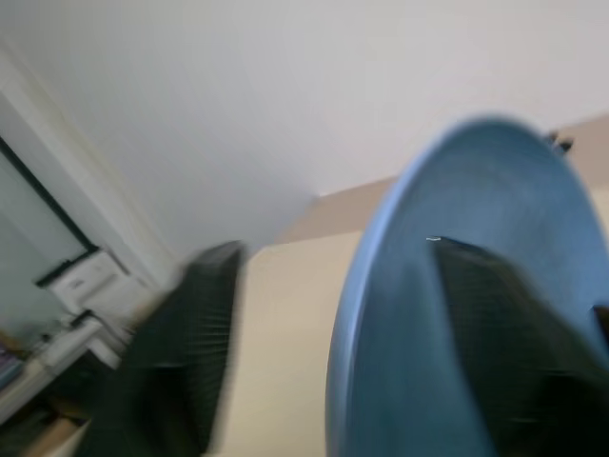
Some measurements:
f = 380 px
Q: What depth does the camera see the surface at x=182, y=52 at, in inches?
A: 32.7 in
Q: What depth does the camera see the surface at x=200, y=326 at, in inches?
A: 2.6 in
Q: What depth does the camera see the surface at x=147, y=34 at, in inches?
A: 33.4 in
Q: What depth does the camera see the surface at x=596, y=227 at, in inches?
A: 6.7 in
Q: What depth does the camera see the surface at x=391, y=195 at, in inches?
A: 3.7 in
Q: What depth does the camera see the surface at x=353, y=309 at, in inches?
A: 3.3 in
